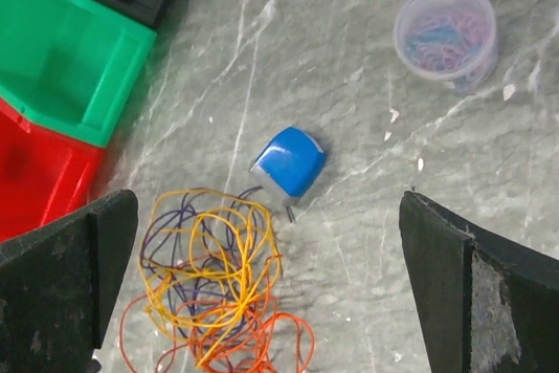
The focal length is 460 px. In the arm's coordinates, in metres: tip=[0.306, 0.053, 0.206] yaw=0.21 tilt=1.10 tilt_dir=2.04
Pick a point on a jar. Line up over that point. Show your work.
Jar: pixel (445, 36)
Going straight down, the gripper lands at: (403, 210)
Error right in the picture ≈ 0.042 m
Error up in the picture ≈ 0.105 m
Picture right, in the arm's axes = (cos(yaw), sin(yaw)) = (cos(0.21), sin(0.21)) = (0.978, 0.208)
Picture up, in the arm's axes = (-sin(yaw), cos(yaw)) = (-0.208, 0.978)
Move = error right × picture right + error up × picture up = 0.042 × (0.978, 0.208) + 0.105 × (-0.208, 0.978) = (0.019, 0.111) m
Target = tip + move = (0.306, 0.053) + (0.019, 0.111) = (0.325, 0.164) m
Length of the move = √(0.019² + 0.111²) = 0.113 m
Lined up already (within 0.02 m)? 0.113 ≥ 0.02, so no
